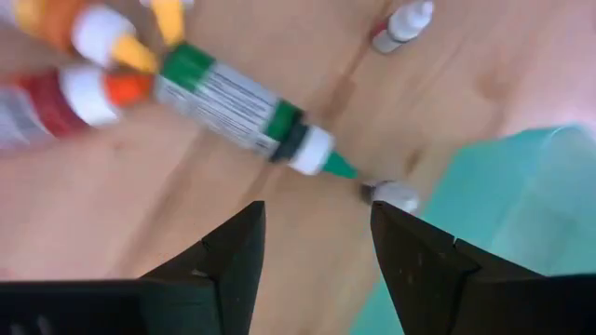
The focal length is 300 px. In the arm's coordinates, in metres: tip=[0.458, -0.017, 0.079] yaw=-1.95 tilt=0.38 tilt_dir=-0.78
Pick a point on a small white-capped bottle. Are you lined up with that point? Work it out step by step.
Small white-capped bottle: pixel (404, 24)
Going straight down, the gripper lands at: (294, 194)
Error right in the picture ≈ 0.052 m
Error up in the picture ≈ 0.093 m
Picture right, in the arm's axes = (cos(yaw), sin(yaw)) = (cos(-1.95), sin(-1.95)) = (-0.370, -0.929)
Picture up, in the arm's axes = (-sin(yaw), cos(yaw)) = (0.929, -0.370)
Move = error right × picture right + error up × picture up = 0.052 × (-0.370, -0.929) + 0.093 × (0.929, -0.370) = (0.067, -0.083) m
New position = tip + move = (0.458, -0.017) + (0.067, -0.083) = (0.525, -0.100) m
Distance to move = √(0.067² + (-0.083)²) = 0.107 m
Lined up (within 0.02 m)? 0.107 ≥ 0.02, so no
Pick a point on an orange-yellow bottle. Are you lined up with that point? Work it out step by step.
Orange-yellow bottle: pixel (77, 24)
Going straight down, the gripper lands at: (294, 194)
Error right in the picture ≈ -0.105 m
Error up in the picture ≈ 0.082 m
Picture right, in the arm's axes = (cos(yaw), sin(yaw)) = (cos(-1.95), sin(-1.95)) = (-0.370, -0.929)
Picture up, in the arm's axes = (-sin(yaw), cos(yaw)) = (0.929, -0.370)
Move = error right × picture right + error up × picture up = -0.105 × (-0.370, -0.929) + 0.082 × (0.929, -0.370) = (0.115, 0.067) m
New position = tip + move = (0.458, -0.017) + (0.115, 0.067) = (0.573, 0.050) m
Distance to move = √(0.115² + 0.067²) = 0.133 m
Lined up (within 0.02 m)? 0.133 ≥ 0.02, so no
